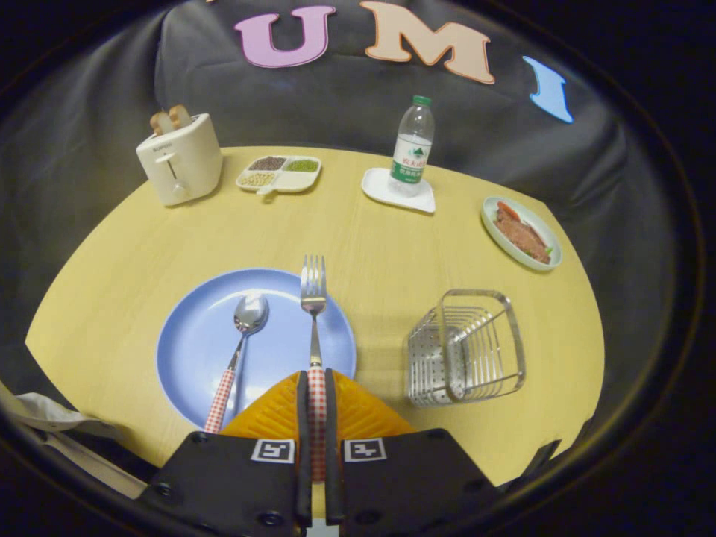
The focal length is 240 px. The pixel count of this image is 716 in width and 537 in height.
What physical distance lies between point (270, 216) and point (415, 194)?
0.274 m

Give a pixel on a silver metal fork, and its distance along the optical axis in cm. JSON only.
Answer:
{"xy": [313, 298], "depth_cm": 21.0}

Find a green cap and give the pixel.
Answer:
(423, 101)

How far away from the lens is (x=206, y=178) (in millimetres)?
375

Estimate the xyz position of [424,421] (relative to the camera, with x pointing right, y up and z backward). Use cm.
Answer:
(8.1, -18.7, -21.1)

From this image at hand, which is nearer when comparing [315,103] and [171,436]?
[171,436]

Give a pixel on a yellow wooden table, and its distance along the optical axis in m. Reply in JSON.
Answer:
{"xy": [374, 245], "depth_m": 0.359}

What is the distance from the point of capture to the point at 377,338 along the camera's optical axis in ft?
0.884

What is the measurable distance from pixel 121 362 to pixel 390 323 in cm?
36.8

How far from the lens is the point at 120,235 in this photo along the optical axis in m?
0.321

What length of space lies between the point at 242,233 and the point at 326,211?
0.478ft

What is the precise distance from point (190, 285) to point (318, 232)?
0.209 meters

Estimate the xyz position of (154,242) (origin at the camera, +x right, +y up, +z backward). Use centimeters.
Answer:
(-35.4, 6.0, -32.0)

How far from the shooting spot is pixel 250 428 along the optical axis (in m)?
0.071

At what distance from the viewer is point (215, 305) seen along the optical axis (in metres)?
0.251

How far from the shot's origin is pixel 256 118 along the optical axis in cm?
55.1

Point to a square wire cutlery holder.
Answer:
(467, 346)

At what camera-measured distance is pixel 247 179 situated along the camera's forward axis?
1.389ft

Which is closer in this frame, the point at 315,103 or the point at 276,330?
the point at 276,330

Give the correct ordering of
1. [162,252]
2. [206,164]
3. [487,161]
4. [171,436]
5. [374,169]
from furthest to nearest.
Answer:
[487,161] > [374,169] > [206,164] > [162,252] > [171,436]

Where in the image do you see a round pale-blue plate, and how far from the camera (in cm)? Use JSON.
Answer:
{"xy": [187, 350], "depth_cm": 21.0}

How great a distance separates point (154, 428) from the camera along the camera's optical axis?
0.464 ft

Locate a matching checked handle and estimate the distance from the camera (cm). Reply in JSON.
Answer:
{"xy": [220, 400], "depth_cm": 16.1}
